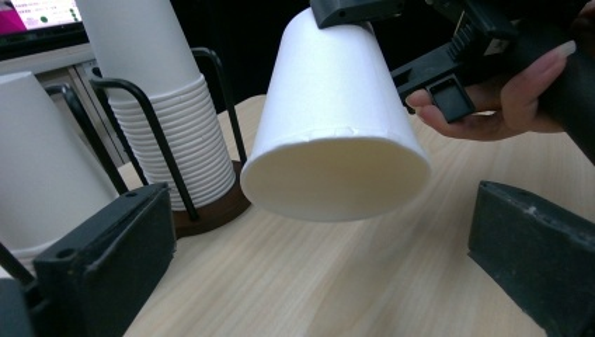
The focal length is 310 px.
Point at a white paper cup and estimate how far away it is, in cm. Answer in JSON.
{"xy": [337, 164], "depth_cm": 11.1}
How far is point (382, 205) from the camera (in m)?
0.137
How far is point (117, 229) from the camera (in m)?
0.065
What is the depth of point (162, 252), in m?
0.080
